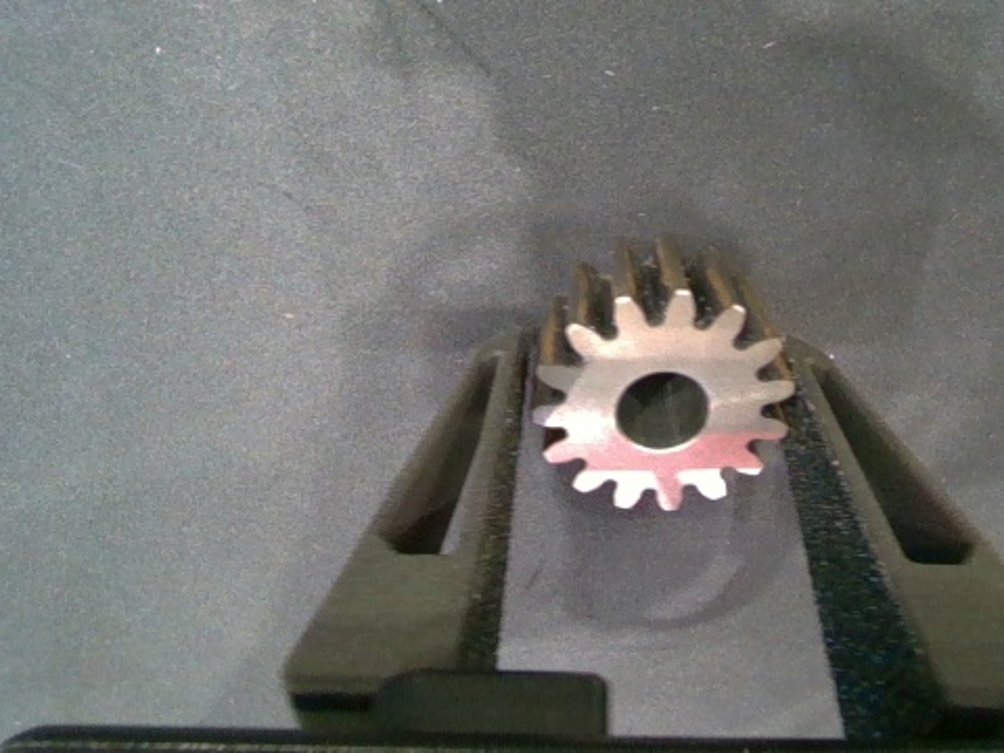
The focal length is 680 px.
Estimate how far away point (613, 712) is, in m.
0.195
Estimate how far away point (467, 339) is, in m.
0.133
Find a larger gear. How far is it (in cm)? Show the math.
Position in the image: (653, 358)
Edges: (538, 364), (792, 387)
Apparent span = sqrt((792 - 538)**2 + (387 - 364)**2) = 255 px
Physical span ~ 4.1 cm
Distance from the camera = focal length * physical span / apparent span = 680 * 4.1 / 255 = 10.9 cm
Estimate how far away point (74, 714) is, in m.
0.191
